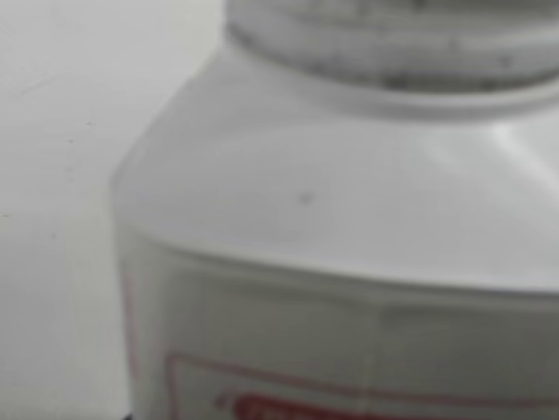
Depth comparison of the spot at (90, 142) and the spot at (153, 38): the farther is the spot at (153, 38).
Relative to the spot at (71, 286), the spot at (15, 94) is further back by 12.7 centimeters.
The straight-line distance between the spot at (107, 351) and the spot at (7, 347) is 2.5 centimeters.
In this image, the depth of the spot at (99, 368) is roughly 17.4 centimeters.
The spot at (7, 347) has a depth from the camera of 17.9 centimeters.
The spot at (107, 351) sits 18.1 centimeters from the camera.
